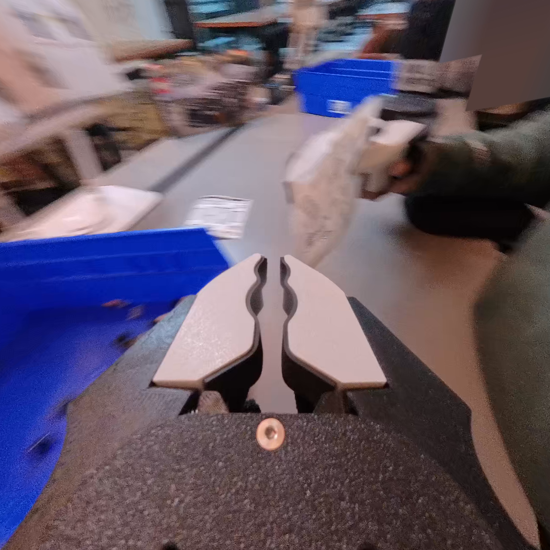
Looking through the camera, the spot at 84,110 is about 32 cm away.
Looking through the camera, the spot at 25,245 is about 23 cm away.
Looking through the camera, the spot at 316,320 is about 8 cm away.
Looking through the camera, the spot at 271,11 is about 289 cm away.
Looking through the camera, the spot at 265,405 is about 22 cm away.
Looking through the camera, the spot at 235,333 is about 8 cm away.
